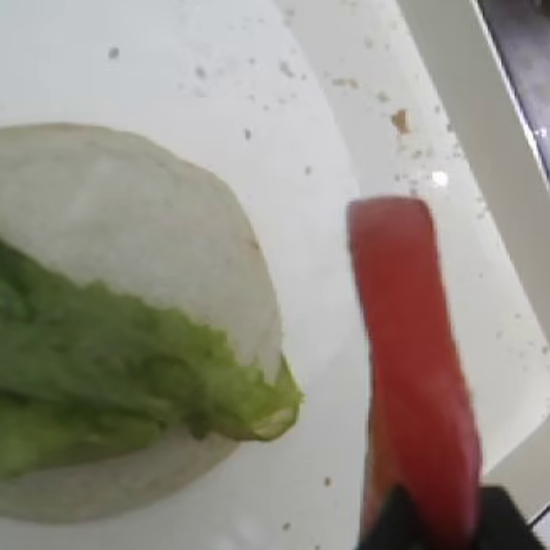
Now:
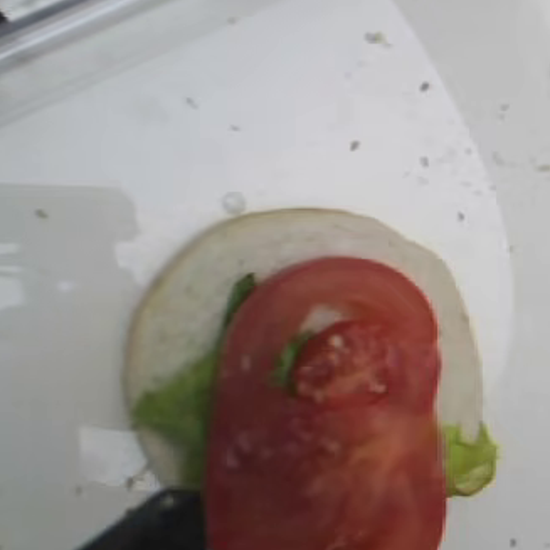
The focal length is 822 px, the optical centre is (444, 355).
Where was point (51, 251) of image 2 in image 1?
out of view
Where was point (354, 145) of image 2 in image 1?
[112, 53]
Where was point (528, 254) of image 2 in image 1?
[327, 176]
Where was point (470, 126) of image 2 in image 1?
[250, 33]
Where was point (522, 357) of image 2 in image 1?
[327, 287]
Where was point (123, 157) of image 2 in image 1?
out of view
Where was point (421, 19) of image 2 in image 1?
out of view
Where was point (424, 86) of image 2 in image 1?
out of view
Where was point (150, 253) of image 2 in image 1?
out of view
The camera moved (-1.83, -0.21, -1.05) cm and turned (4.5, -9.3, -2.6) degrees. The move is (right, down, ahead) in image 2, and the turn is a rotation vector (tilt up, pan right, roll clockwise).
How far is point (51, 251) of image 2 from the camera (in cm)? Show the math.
In image 1: out of view, so can't triangulate
Depth by eye ≈ 20.0 cm
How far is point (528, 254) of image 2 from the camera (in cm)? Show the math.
In image 1: (327, 176)
Lens distortion: small
Without the rotation = (327, 176) rotated by (-4.5, 9.3, 2.6) degrees = (468, 242)
Disparity in x = 468 - 528 = -60 px
Pixels from centre = 468 - 444 = 24 px
Depth = (focal length * move right - pixels from centre * move ahead) / disparity = (822 * (-1.83) - 24 * (-1.05)) / (-60) = (-1504.26 - (-25.2)) / (-60) = -1479.06 / (-60) = 24.7 cm
